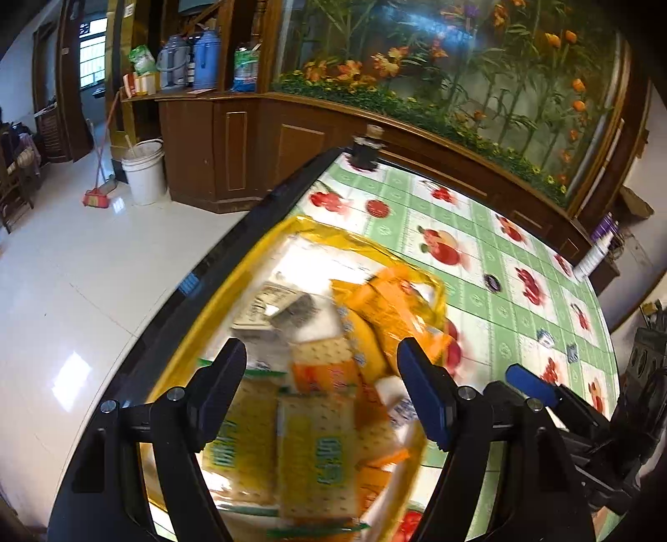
[INFO] the spot at (506, 201) camera distance: 102 cm
[INFO] measured depth of the spot at (387, 104): 98 cm
[INFO] the spot at (169, 175) depth (from camera): 133 cm
[INFO] the spot at (457, 378) distance to camera: 22 cm
[INFO] the spot at (320, 474) z-depth: 12 cm
[INFO] farther target (the spot at (365, 411), the spot at (153, 107)): the spot at (153, 107)
[INFO] range the spot at (387, 104) to the spot at (169, 175): 132 cm
